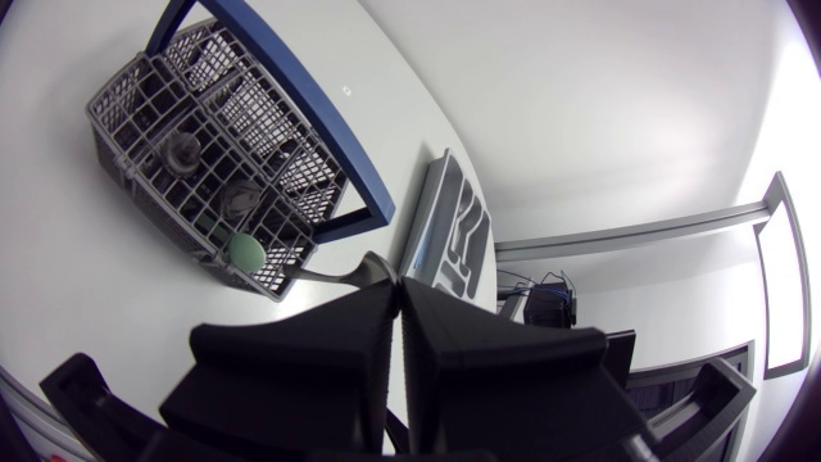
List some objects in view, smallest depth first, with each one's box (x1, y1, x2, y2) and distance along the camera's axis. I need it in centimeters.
green spoon: [227, 234, 267, 273]; 17.8 cm
gray dishwasher cutlery basket: [87, 0, 394, 300]; 18.2 cm

